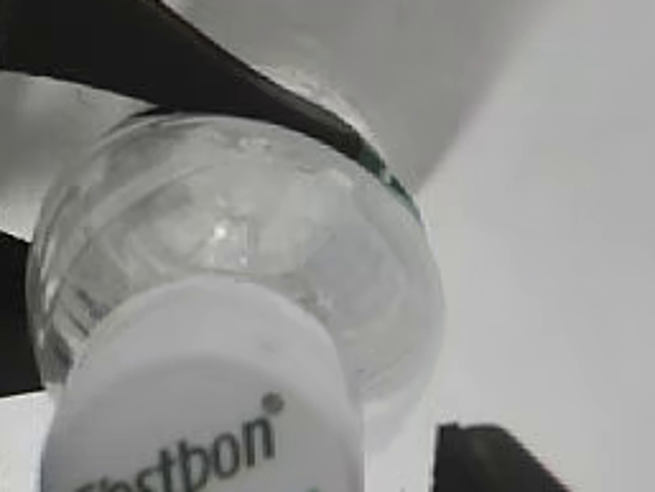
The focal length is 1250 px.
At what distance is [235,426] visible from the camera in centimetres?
12.0

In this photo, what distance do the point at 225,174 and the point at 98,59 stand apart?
35 mm

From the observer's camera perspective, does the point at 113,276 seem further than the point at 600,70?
No

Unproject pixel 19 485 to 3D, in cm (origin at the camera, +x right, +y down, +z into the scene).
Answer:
(-7.6, 5.9, 30.1)

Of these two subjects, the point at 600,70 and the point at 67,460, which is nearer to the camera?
the point at 67,460

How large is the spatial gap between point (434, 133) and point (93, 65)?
0.109 meters

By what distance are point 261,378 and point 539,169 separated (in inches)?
7.03

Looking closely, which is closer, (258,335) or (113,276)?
(258,335)

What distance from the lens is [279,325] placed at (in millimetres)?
126

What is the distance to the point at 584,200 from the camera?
289 millimetres

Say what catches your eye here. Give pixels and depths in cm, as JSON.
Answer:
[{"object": "cap", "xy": [205, 490], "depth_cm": 12.1}]

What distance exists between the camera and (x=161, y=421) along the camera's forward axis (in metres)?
0.120

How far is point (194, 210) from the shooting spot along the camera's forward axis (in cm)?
16.8

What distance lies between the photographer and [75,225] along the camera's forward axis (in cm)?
17.4

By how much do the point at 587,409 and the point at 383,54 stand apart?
96 millimetres

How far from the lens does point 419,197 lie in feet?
0.943

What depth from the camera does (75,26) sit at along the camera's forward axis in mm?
190

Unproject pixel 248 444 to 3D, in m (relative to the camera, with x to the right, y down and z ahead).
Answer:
(-0.008, 0.019, 0.120)
